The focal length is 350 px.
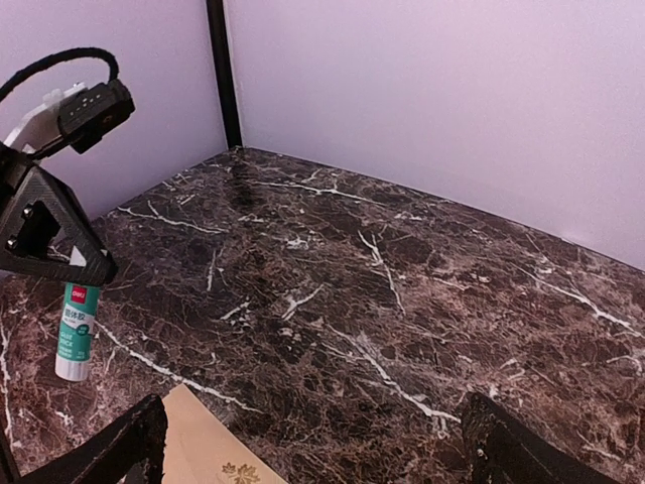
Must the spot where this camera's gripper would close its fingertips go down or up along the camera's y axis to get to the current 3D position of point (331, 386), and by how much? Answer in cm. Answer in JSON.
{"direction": "down", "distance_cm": 8.3}

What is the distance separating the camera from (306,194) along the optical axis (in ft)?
2.006

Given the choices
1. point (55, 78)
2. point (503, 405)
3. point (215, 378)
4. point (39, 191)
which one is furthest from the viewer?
point (55, 78)

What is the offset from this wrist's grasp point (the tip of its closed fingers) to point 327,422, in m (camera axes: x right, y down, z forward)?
(0.012, 0.106, 0.183)

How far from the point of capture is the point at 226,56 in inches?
29.63

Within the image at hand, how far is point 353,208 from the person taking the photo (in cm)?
56.1

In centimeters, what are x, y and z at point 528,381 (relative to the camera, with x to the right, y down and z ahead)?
(21.6, 13.9, 28.1)

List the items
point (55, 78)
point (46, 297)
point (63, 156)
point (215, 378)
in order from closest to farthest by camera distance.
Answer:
point (215, 378) < point (46, 297) < point (55, 78) < point (63, 156)

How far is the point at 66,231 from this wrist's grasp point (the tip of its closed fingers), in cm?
17.3

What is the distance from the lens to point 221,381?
12.38 inches

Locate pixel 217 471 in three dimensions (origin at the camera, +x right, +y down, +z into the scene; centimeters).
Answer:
(-8.0, 19.0, 23.7)

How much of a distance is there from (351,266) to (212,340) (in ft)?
0.646

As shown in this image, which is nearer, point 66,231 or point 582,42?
point 66,231

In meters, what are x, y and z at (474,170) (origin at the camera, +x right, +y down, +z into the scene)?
(0.276, -0.123, 0.540)

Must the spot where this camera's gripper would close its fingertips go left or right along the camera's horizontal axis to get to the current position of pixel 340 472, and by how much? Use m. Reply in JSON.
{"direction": "right", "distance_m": 0.022}

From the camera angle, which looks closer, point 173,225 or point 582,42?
point 582,42

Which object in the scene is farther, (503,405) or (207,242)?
(207,242)

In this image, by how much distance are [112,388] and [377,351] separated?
28.4cm

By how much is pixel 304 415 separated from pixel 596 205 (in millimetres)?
527

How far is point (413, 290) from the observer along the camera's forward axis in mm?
402

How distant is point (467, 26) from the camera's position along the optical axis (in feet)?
1.384

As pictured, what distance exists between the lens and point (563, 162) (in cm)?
43.3

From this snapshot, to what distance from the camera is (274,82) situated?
0.714m

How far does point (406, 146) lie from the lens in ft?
1.973

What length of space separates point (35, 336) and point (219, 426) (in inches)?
12.12

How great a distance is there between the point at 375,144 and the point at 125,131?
52.5 centimetres

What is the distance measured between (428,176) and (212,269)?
0.409 metres
